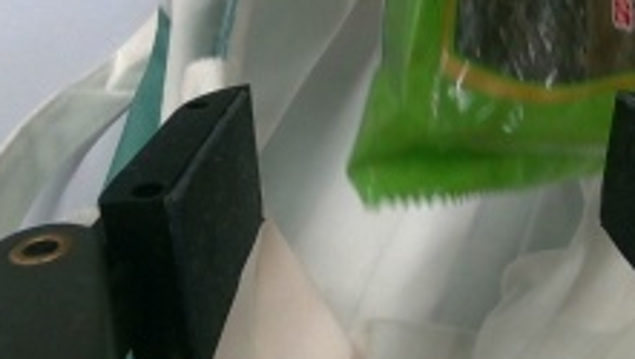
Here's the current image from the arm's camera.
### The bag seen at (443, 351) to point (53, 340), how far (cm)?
~16.8 centimeters

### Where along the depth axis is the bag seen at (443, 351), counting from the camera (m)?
I'd estimate 0.212 meters.

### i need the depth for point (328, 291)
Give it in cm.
Maybe 25.9 centimeters.

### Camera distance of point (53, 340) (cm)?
About 6.5 centimeters from the camera.

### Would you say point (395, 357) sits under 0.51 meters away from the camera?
yes

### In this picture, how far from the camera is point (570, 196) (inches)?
The depth is 10.5 inches.

